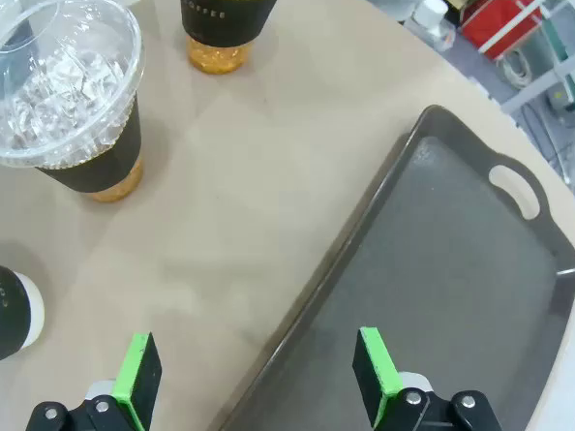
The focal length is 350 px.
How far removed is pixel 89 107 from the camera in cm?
11.6

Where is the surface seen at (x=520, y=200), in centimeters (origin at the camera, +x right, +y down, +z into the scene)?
(26.8, -1.9, 34.3)

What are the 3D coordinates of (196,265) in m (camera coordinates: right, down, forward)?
(-0.069, 0.038, 0.256)

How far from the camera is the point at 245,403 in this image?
21.4cm

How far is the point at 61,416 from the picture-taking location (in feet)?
0.220

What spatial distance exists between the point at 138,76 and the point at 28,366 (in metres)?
0.243

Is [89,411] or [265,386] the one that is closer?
[89,411]

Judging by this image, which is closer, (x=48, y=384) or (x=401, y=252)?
(x=48, y=384)

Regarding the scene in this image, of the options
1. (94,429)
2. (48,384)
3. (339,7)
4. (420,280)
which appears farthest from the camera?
(339,7)

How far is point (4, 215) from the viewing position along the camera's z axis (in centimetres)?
22.6

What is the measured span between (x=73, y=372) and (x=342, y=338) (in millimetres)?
217

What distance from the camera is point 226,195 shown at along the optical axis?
27.3 cm

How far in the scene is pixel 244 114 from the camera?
291mm

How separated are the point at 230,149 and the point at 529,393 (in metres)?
0.400

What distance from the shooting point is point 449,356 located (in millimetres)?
284

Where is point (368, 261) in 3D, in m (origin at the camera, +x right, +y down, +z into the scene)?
(0.067, 0.038, 0.285)

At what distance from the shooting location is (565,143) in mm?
1878

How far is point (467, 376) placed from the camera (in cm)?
28.5

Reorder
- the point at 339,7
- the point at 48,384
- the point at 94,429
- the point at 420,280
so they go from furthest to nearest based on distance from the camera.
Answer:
1. the point at 339,7
2. the point at 420,280
3. the point at 48,384
4. the point at 94,429

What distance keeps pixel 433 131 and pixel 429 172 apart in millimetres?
44

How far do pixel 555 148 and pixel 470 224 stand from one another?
7.317ft

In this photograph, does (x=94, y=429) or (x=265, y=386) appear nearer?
(x=94, y=429)

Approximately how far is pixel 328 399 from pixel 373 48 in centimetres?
34.4
